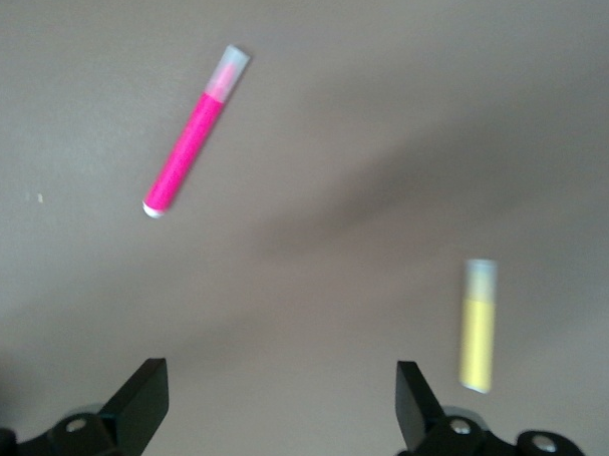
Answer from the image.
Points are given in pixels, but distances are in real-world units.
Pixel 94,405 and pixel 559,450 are 359 mm apart.
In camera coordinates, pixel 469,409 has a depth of 361 mm.
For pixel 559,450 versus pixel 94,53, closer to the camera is pixel 559,450.
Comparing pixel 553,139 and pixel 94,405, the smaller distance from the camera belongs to pixel 553,139.
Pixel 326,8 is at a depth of 251 mm.
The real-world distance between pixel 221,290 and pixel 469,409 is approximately 259 mm.
